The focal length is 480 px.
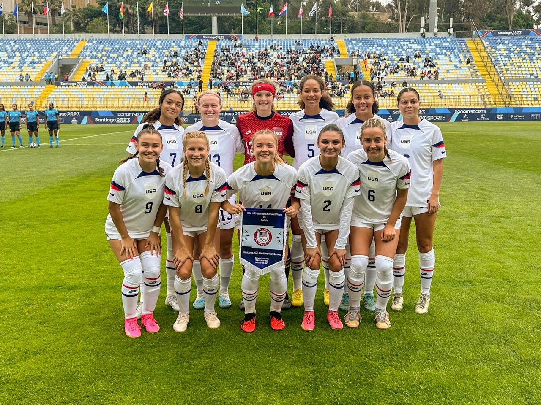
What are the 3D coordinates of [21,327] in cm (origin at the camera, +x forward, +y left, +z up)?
(413, 212, -106)

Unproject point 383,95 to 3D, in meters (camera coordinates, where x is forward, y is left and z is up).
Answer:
(38.88, -9.09, 8.61)

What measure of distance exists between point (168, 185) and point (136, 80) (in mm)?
42281

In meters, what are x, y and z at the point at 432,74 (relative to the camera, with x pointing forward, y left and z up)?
(44.08, -14.81, 11.79)

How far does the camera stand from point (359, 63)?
47.0m

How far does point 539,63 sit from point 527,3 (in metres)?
36.2

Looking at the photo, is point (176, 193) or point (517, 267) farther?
point (517, 267)

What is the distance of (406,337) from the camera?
397 cm

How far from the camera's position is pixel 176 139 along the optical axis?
473 centimetres

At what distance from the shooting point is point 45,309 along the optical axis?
4.52m

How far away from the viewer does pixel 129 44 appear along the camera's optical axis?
5115 centimetres

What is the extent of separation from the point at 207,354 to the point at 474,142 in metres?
19.5

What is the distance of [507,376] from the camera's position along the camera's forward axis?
3.33 meters

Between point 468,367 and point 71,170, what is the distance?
1229cm

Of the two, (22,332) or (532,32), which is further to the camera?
(532,32)

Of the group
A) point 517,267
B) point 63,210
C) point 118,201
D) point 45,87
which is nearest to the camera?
point 118,201

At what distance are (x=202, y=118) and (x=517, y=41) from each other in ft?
172

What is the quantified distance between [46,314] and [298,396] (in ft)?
8.41

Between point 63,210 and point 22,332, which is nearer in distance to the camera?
point 22,332

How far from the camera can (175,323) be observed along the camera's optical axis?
4.21 meters

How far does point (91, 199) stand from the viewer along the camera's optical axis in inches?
380

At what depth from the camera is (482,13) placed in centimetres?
7487

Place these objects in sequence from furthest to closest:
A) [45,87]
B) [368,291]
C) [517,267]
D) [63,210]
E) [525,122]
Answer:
[45,87], [525,122], [63,210], [517,267], [368,291]
